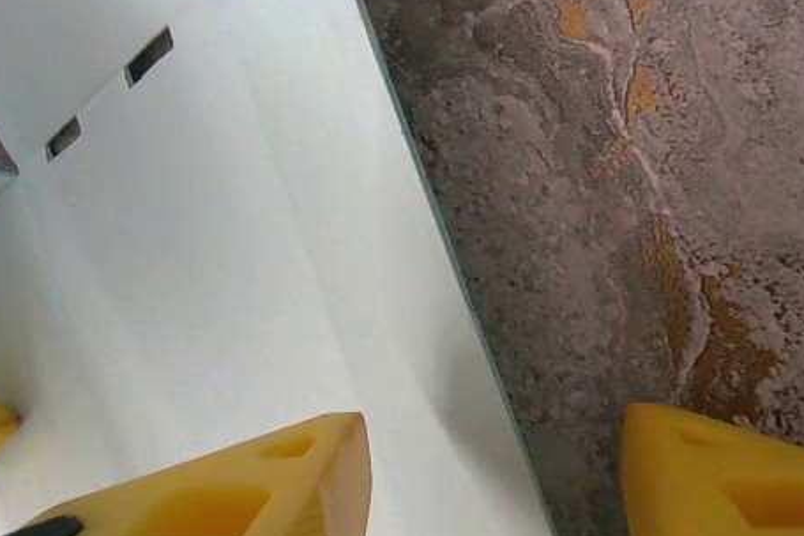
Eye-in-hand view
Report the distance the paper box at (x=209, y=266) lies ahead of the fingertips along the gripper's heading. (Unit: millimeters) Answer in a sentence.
The forward distance from the fingertips along the gripper's axis to the paper box at (x=209, y=266) is 53 millimeters.
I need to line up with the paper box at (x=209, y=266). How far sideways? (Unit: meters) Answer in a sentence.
The lateral offset of the paper box at (x=209, y=266) from the gripper fingertips is 0.059 meters to the left.
